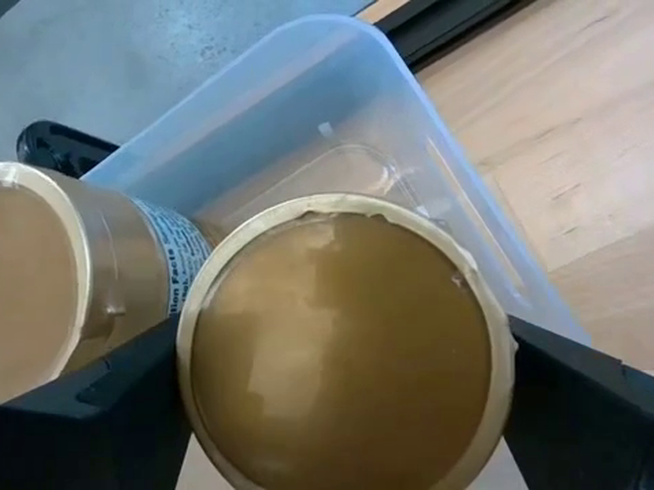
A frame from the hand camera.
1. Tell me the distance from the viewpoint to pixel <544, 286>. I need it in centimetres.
17.4 centimetres
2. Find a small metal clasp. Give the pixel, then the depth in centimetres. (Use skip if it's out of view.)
skip
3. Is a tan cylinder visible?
Yes
